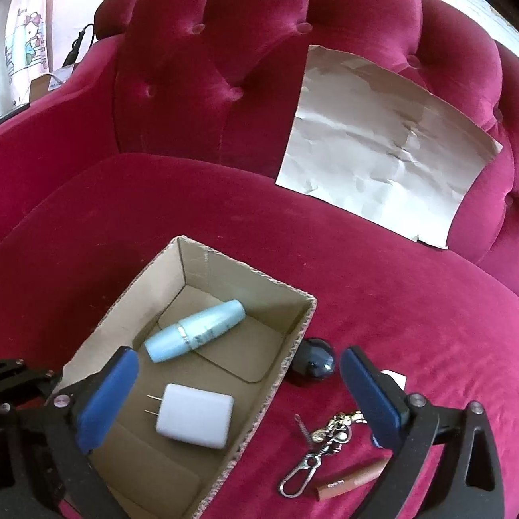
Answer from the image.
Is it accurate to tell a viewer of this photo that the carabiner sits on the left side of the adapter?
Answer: No.
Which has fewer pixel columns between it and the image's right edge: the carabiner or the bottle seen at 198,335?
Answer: The carabiner.
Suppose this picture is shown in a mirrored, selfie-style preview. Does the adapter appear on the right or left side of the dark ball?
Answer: Right.
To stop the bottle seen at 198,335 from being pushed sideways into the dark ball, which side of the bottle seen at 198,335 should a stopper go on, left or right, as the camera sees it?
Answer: Right.
